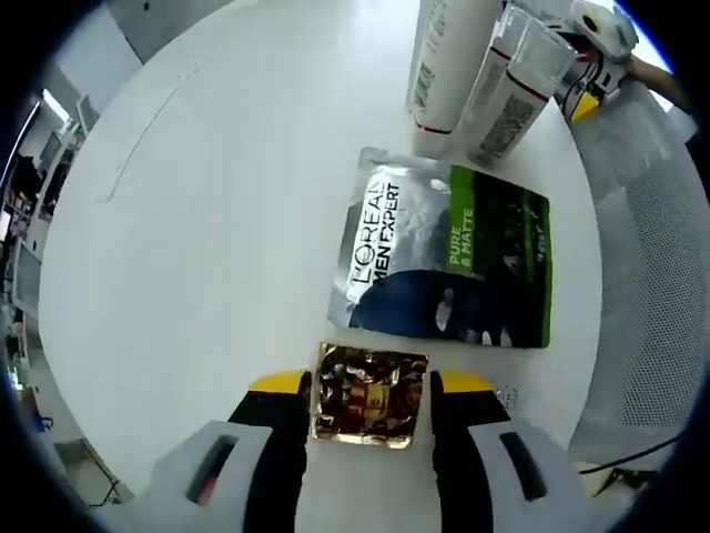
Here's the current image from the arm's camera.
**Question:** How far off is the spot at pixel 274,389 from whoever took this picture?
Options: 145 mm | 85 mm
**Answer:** 85 mm

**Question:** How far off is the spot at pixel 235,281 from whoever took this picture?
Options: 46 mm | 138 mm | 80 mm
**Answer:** 138 mm

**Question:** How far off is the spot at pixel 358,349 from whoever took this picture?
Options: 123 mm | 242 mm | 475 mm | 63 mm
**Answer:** 123 mm

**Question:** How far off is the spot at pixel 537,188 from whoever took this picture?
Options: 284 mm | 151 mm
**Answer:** 151 mm

